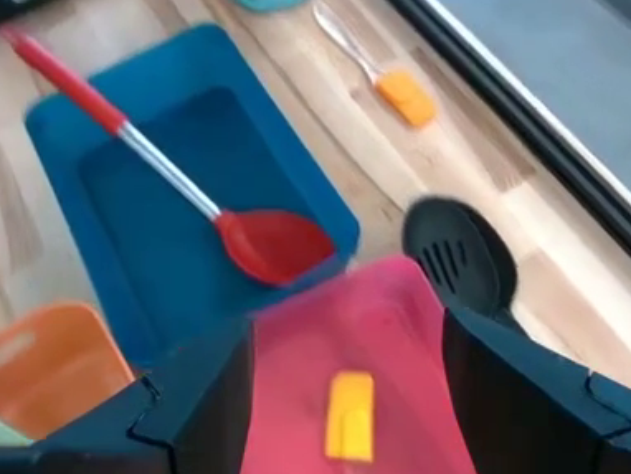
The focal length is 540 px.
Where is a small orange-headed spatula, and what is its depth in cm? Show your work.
Pixel: (351, 413)
Edge pixels: (327, 457), (374, 457)
Size in the image = 374 − 327 = 47 px
Real size ≈ 3.2 cm
Distance from the camera = focal length × real size ÷ size in the image = 540 × 3.2 ÷ 47 = 36.8 cm
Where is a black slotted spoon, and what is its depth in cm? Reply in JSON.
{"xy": [456, 256], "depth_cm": 41.8}
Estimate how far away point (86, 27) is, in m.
0.570
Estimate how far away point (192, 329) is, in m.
0.428
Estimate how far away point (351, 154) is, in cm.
48.4
